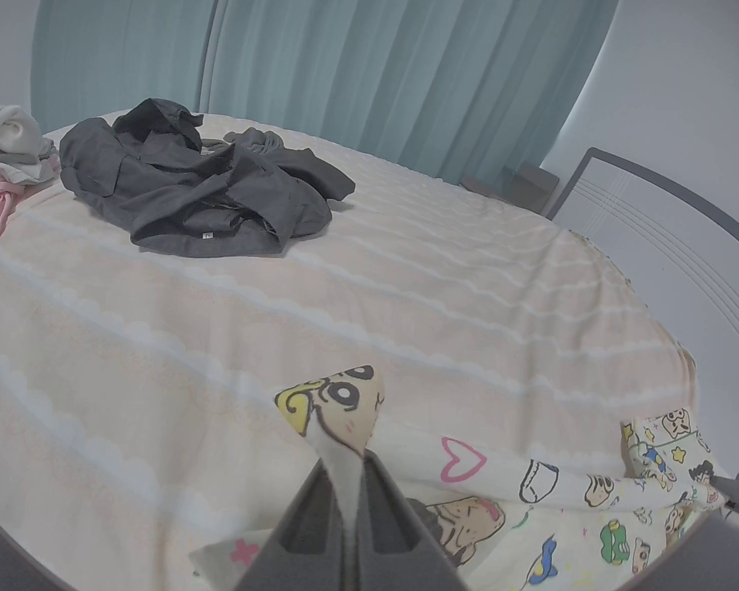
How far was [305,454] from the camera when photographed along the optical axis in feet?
0.40

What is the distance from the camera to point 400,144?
1.16 meters

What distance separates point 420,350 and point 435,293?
10.3 cm

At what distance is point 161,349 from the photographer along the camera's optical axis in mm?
133

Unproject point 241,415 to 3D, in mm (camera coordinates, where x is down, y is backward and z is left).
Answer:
(68, -127, 72)

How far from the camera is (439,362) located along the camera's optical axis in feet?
0.72

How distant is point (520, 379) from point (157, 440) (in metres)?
0.30

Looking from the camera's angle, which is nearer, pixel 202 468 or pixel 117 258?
pixel 202 468

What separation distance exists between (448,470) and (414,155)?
4.464ft

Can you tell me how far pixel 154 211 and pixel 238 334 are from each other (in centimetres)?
16.7

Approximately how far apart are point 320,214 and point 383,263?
0.316 feet

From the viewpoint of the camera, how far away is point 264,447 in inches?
4.64

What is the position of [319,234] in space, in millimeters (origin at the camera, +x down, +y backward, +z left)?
(-78, -320, 62)

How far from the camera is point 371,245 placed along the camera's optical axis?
0.34m

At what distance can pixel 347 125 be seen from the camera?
43.24 inches

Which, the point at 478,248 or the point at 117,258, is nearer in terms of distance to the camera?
the point at 117,258

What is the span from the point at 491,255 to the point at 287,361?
0.44 m

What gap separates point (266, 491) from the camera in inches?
3.96

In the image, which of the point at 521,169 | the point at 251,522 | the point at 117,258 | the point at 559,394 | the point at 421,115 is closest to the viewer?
the point at 251,522

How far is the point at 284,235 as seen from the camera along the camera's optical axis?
25.1 cm

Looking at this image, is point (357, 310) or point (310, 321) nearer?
point (310, 321)

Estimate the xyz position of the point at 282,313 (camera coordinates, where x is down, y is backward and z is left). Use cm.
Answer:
(1.4, -19.9, 6.9)

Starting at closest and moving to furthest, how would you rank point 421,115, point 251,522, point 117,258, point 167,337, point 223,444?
point 251,522
point 223,444
point 167,337
point 117,258
point 421,115
